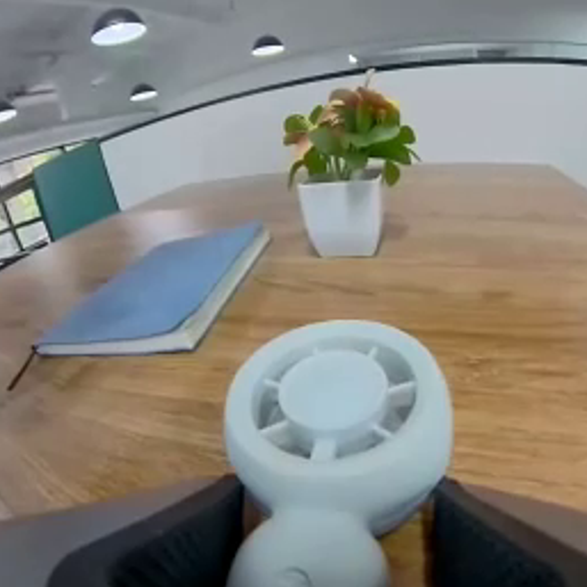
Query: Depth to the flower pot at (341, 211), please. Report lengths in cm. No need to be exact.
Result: 28 centimeters.
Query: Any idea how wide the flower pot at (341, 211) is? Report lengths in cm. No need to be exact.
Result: 7 centimeters.
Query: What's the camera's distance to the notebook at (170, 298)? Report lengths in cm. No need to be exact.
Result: 24 centimeters.
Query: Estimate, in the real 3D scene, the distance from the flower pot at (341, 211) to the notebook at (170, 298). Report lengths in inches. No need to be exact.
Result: 6 inches.
